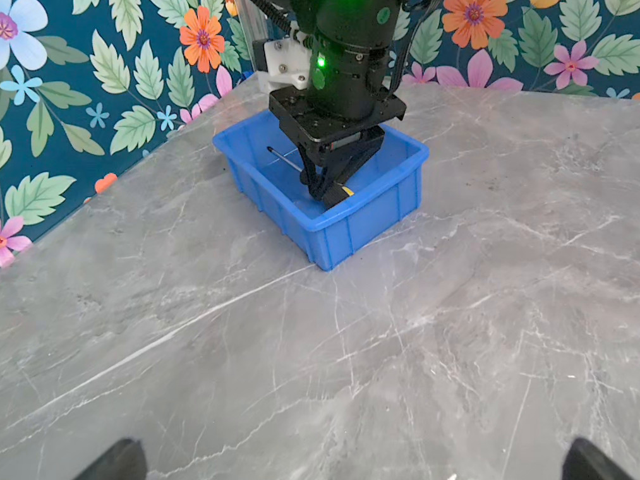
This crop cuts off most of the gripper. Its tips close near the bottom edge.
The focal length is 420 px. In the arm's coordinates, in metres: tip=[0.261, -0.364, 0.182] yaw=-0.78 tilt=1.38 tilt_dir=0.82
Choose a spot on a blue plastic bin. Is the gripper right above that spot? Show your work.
Blue plastic bin: at (331, 234)
Where the gripper would land: below the image
Offset right in the image ≈ -0.041 m
Offset up in the image ≈ 0.226 m
Image right, in the arm's axes = (cos(yaw), sin(yaw)) = (cos(-0.78), sin(-0.78)) = (0.711, -0.703)
Image up, in the arm's axes = (-sin(yaw), cos(yaw)) = (0.703, 0.711)
Move = offset right × image right + offset up × image up = -0.041 × (0.711, -0.703) + 0.226 × (0.703, 0.711) = (0.130, 0.190) m
Goal = tip + move = (0.261, -0.364) + (0.130, 0.190) = (0.391, -0.174) m
Distance to move = √(0.130² + 0.190²) = 0.230 m
Lined up (within 0.02 m)? 0.230 ≥ 0.02, so no
